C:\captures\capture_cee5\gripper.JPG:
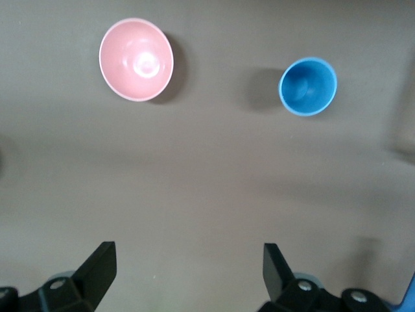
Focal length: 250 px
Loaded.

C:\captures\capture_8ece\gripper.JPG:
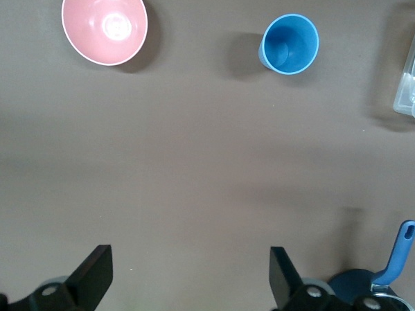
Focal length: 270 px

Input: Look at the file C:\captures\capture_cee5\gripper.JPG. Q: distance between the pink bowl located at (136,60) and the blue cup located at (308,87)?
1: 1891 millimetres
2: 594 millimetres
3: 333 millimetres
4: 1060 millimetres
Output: 3
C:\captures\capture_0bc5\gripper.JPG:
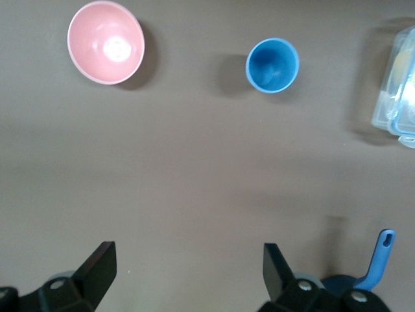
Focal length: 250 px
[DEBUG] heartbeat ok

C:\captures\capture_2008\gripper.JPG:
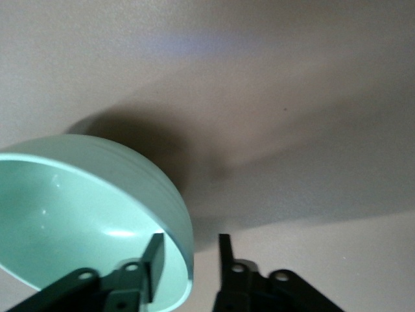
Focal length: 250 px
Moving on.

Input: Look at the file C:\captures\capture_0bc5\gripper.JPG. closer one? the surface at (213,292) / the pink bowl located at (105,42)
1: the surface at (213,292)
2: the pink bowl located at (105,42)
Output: 2
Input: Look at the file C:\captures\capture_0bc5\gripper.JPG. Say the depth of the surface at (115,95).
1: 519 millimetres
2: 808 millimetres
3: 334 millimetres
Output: 1
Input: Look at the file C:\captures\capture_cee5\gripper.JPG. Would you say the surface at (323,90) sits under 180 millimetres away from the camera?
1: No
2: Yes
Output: 1
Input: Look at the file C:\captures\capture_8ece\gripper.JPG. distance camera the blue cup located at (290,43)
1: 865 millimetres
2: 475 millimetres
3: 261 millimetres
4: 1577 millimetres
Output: 2
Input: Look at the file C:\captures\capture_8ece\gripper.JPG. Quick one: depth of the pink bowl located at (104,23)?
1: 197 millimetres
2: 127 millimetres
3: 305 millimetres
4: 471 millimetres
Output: 4
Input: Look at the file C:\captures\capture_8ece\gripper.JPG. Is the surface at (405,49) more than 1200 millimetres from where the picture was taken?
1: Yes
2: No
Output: 2
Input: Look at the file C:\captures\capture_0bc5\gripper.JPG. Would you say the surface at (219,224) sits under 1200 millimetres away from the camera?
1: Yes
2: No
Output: 1
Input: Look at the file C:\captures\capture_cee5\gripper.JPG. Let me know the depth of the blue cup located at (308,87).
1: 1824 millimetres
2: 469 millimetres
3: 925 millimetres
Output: 2
